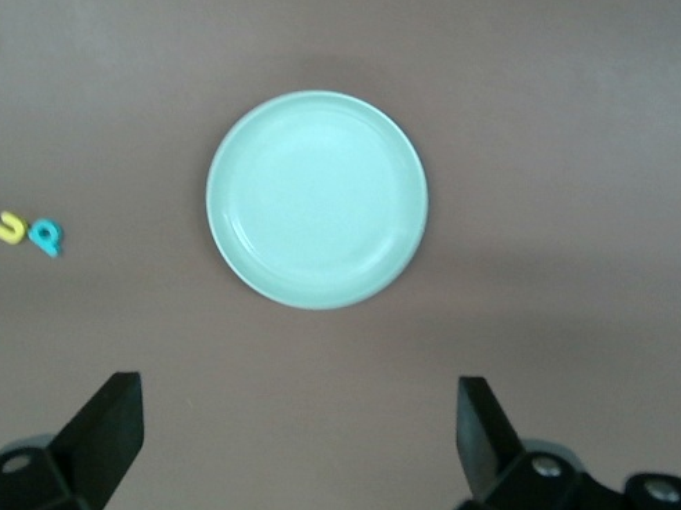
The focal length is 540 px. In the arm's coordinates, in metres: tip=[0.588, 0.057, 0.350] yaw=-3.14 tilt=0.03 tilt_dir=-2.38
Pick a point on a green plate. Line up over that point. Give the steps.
Green plate: at (316, 199)
Going straight down, the gripper lands at: (316, 222)
Offset right in the picture ≈ 0.000 m
Offset up in the picture ≈ 0.022 m
Picture right, in the arm's axes = (cos(yaw), sin(yaw)) = (cos(-3.14), sin(-3.14)) = (-1.000, -0.002)
Picture up, in the arm's axes = (-sin(yaw), cos(yaw)) = (0.002, -1.000)
Move = offset right × picture right + offset up × picture up = 0.000 × (-1.000, -0.002) + 0.022 × (0.002, -1.000) = (0.000, -0.022) m
Goal = tip + move = (0.588, 0.057) + (0.000, -0.022) = (0.588, 0.035) m
Length of the move = √(0.000² + (-0.022)²) = 0.022 m
Already lined up (within 0.02 m)? 0.022 ≥ 0.02, so no
